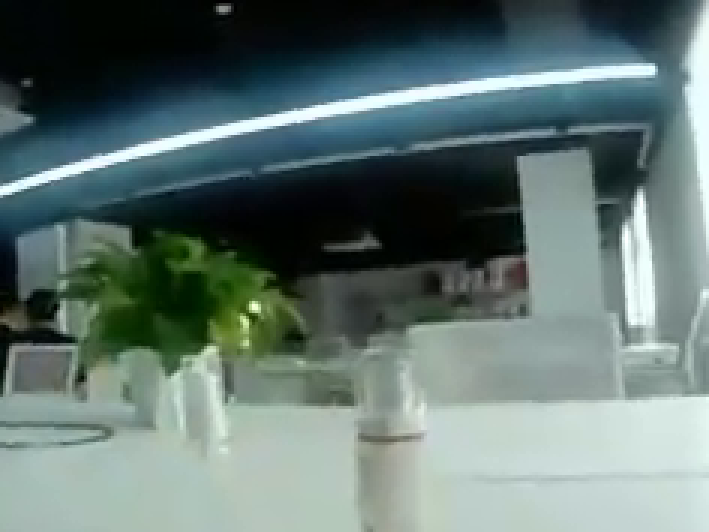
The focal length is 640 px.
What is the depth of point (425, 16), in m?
3.105
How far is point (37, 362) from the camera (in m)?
3.091
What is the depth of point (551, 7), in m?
2.970
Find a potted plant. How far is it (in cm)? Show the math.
Location: (178, 299)
Edge pixels: (103, 360), (239, 257)
Apparent span = sqrt((239 - 103)^2 + (360 - 257)^2) = 171 px
True span: about 27.0 cm
Depth = focal length * true span / apparent span = 640 * 27.0 / 171 = 101.1 cm
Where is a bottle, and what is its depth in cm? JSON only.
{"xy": [392, 419], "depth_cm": 30.5}
